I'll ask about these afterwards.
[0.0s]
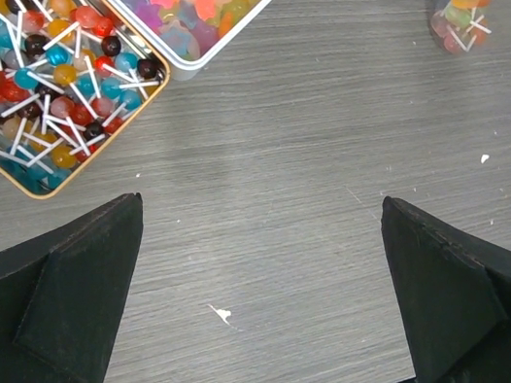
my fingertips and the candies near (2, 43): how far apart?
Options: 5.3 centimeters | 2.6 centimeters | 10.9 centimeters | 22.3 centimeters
22.3 centimeters

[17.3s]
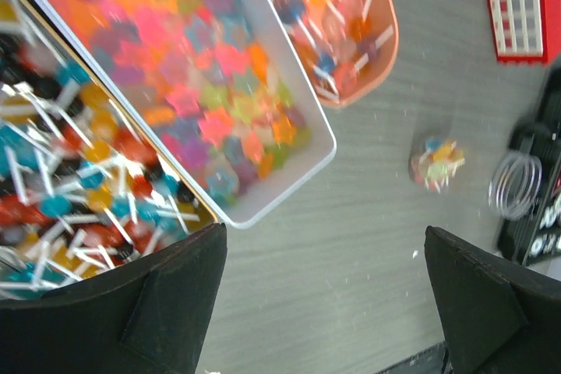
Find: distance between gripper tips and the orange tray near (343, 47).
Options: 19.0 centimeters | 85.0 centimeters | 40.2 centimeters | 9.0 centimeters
19.0 centimeters

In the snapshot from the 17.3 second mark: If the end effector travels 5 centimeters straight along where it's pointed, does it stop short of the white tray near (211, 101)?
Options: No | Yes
Yes

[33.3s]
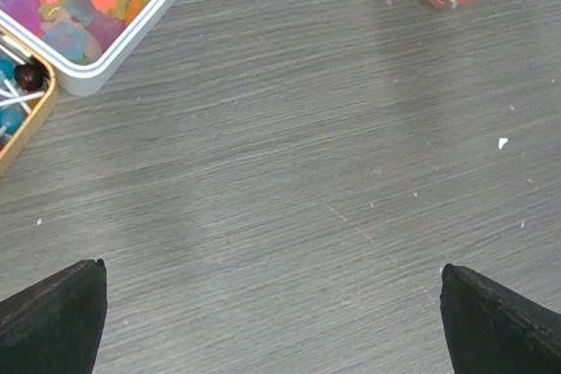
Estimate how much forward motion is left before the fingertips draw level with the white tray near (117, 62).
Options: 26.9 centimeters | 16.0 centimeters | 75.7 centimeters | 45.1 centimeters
16.0 centimeters

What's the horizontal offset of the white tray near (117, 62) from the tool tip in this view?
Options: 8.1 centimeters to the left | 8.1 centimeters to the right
8.1 centimeters to the left

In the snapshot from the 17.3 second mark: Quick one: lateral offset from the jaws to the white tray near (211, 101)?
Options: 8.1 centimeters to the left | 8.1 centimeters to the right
8.1 centimeters to the left

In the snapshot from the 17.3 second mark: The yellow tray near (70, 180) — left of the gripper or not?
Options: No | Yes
Yes

